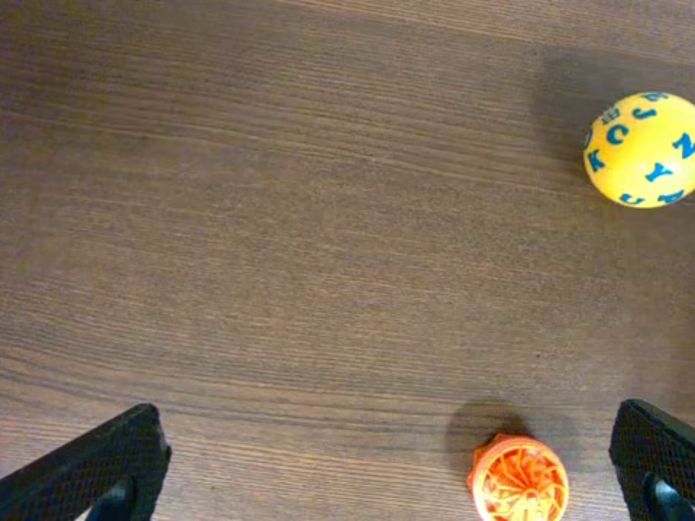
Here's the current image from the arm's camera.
What distance is there between the spot at pixel column 559, row 175 and the spot at pixel column 168, row 97? Give it in millimeters. Tell me briefly.
Answer:
Best guess: 257 mm.
Could you estimate how far the spot at pixel column 15, row 486 is from the camera? Give it in millimeters. Answer in a sentence.
Answer:
I'd estimate 67 mm.
How far back from the lens is the spot at pixel column 536, row 26? Give it in millimeters. Tell me briefly.
Answer:
About 310 mm.
how far away is the spot at pixel column 102, row 285 from the camera in this shot
Give it in millimeters. Answer in a sentence.
Answer:
I'd say 296 mm.
Tell me the distance from the viewpoint to the spot at pixel column 559, row 175. Give it in millimeters. Tell me briefly.
Answer:
About 293 mm from the camera.
Not the pixel distance, the real one: how far is the spot at pixel column 536, row 26 from the spot at pixel column 15, row 486? Give it in millimeters. Tell me briefly.
Answer:
355 mm
